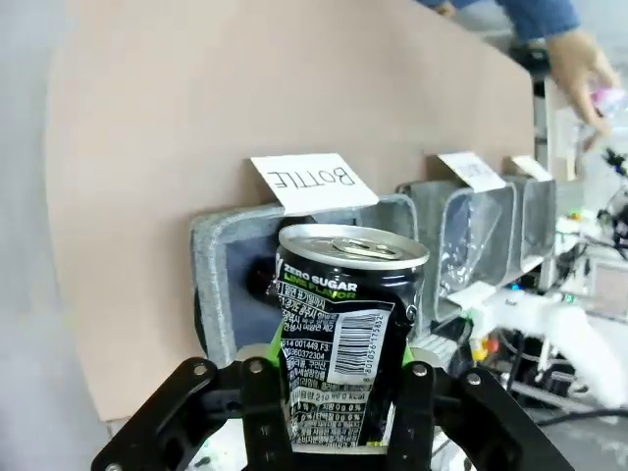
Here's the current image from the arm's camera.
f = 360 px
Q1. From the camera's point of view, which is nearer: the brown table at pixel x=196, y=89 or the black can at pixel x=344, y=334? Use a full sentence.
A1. From the camera's viewpoint, the closer of the brown table at pixel x=196, y=89 and the black can at pixel x=344, y=334 is the black can.

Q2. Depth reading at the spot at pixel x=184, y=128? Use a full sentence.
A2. Relative to the camera, the spot at pixel x=184, y=128 sits at a depth of 35.6 cm.

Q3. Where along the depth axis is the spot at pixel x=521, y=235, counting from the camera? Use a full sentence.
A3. The camera is separated from the spot at pixel x=521, y=235 by 71.4 cm.

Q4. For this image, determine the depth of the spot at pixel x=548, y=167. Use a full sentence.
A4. The z-distance from the camera to the spot at pixel x=548, y=167 is 155.9 cm.

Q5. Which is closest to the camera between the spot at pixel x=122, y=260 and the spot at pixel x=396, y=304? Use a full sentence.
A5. From the camera's viewpoint, the closer of the spot at pixel x=122, y=260 and the spot at pixel x=396, y=304 is the spot at pixel x=396, y=304.

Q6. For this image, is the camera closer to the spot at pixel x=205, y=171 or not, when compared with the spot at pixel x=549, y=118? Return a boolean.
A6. true

